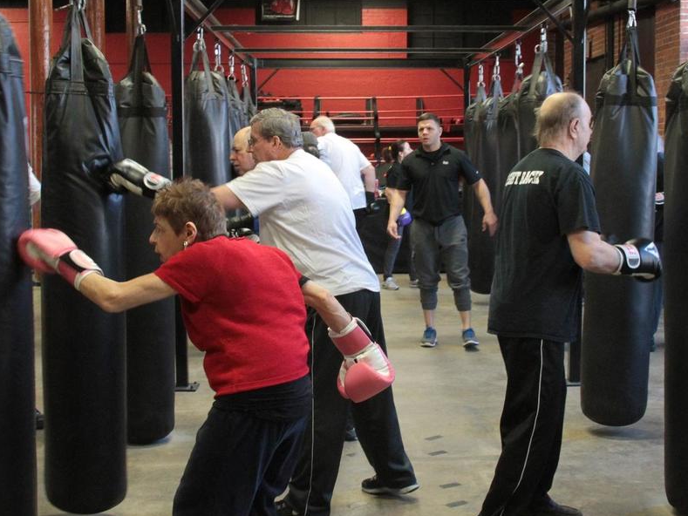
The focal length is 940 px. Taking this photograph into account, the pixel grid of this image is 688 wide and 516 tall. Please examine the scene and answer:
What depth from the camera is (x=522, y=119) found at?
6676 mm

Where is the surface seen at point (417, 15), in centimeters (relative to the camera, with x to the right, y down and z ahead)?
(134, -446, 1723)

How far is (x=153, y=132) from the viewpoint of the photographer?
14.6 feet

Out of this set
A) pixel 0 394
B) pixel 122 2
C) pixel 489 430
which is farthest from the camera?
pixel 122 2

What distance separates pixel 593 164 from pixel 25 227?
9.42 ft

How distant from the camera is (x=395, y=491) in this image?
392 cm

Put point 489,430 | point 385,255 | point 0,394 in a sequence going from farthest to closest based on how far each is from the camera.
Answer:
point 385,255 > point 489,430 > point 0,394

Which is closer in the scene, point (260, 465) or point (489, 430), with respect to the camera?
point (260, 465)

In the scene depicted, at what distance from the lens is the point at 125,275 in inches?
152

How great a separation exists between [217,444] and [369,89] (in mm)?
14821

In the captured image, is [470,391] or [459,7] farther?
[459,7]

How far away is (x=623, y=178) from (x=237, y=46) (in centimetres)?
598

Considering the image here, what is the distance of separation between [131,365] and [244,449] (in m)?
2.09

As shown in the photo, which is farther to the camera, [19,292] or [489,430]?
[489,430]

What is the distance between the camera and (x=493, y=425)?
4.96m

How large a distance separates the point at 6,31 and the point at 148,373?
2.34 m

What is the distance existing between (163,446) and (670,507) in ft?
7.63

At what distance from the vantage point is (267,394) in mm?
2424

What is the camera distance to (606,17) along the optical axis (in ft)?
41.2

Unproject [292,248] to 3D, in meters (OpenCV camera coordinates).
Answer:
(-0.19, -0.03, 3.56)

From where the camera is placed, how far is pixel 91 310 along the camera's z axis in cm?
319

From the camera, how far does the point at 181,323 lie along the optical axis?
213 inches

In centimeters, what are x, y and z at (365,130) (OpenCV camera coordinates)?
(33, -194, 1432)
